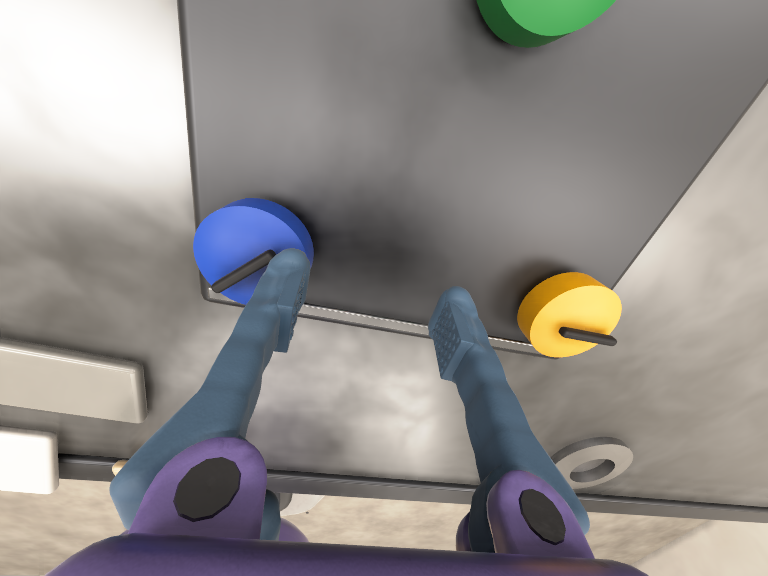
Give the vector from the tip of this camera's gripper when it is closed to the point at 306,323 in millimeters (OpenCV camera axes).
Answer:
(-50, 22, 62)

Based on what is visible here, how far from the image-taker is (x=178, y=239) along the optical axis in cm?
16.3

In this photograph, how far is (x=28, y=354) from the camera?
18.7cm

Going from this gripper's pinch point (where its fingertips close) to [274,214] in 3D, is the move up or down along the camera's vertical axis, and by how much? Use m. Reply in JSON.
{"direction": "up", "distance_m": 0.036}

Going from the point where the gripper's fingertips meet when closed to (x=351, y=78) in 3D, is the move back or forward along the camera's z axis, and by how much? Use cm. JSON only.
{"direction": "back", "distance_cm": 1.7}

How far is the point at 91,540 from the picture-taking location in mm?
2167

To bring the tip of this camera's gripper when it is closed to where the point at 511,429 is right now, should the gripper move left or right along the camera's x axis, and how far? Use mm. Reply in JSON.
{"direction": "right", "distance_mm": 40}

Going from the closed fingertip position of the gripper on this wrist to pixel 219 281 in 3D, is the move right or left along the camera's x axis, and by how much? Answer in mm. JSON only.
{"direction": "left", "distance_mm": 67}

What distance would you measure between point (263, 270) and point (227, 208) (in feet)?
0.098

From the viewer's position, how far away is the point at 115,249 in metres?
0.164

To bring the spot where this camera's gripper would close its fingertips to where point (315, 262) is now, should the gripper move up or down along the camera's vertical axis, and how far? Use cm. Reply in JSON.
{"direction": "up", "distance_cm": 1.8}

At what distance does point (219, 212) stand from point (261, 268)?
0.098 ft

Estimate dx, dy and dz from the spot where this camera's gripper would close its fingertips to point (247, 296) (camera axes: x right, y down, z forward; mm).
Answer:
(-62, 0, -1)

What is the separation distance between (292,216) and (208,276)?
1.93 inches

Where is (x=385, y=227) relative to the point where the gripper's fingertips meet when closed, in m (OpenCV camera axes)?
(0.006, -0.037, 0.016)

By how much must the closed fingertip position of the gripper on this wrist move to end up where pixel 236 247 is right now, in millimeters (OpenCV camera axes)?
(-60, -22, -14)

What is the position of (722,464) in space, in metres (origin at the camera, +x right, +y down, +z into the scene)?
(0.408, 0.213, 0.334)

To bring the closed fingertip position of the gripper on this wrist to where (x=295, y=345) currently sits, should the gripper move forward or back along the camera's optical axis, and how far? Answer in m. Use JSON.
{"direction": "forward", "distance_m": 0.072}

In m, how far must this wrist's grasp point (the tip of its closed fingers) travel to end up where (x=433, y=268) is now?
0.048

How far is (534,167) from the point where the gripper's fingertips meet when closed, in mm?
104
